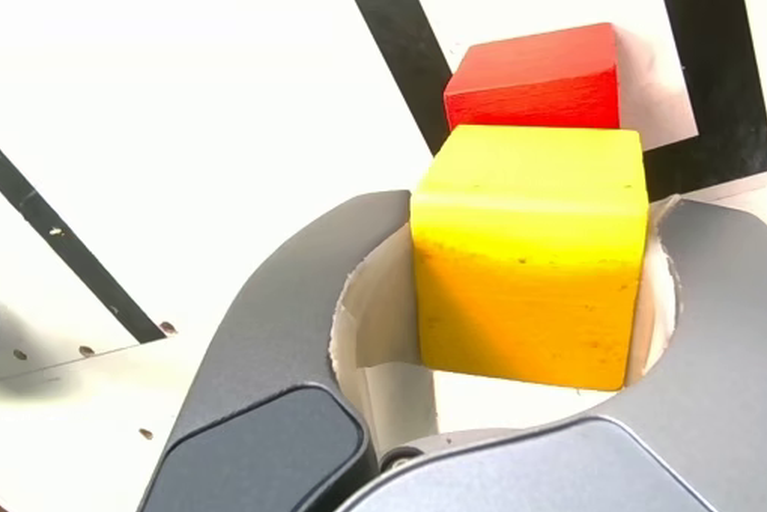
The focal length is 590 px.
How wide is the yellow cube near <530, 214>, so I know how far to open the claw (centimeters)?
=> 3.7 centimeters
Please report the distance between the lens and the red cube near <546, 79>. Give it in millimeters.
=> 134 millimeters
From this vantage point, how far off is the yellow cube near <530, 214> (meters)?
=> 0.094 meters
